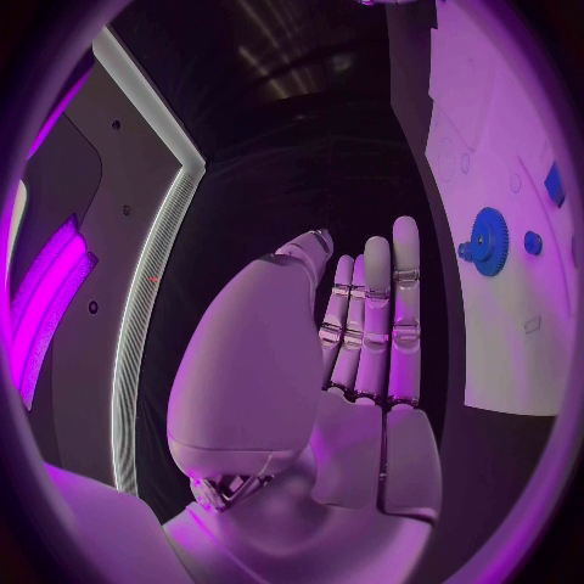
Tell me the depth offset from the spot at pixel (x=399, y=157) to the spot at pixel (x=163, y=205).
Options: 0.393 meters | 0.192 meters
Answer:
0.393 meters
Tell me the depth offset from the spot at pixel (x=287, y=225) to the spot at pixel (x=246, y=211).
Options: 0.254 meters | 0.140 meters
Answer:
0.140 meters
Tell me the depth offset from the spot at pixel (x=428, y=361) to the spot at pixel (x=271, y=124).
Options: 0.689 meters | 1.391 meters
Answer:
0.689 meters
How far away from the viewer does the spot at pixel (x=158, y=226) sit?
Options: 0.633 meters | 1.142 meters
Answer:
1.142 meters
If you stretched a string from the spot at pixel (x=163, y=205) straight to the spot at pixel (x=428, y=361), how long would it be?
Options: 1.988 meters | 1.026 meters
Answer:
1.988 meters
